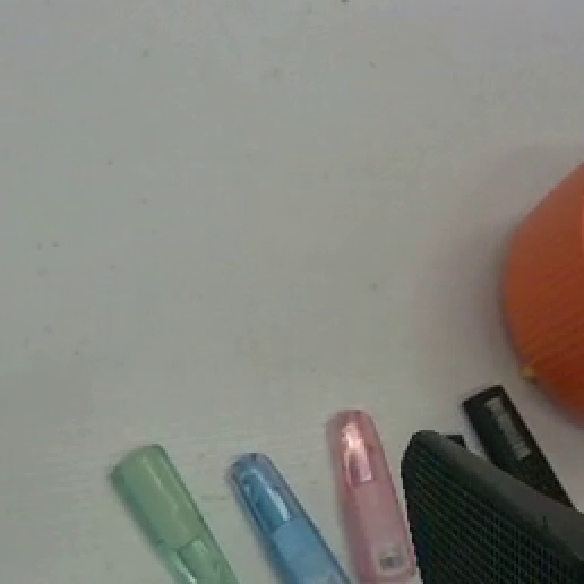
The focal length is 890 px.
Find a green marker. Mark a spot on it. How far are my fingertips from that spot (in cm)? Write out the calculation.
Where the fingertips would meet: at (128, 497), depth: about 14.8 cm
Green marker: at (175, 528), depth: about 40.5 cm
Forward = object depth - fingertip depth = 40.5 - 14.8 = 25.7 cm
Right of the fingertips: about 0.7 cm
Down from the fingertips: about 5.7 cm
Total distance = sqrt(forward^2 + right^2 + down^2) = sqrt(25.7^2 + 0.7^2 + 5.7^2) = 26.3 cm
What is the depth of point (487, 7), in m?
0.54
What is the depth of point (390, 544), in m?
0.42
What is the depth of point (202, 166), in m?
0.48
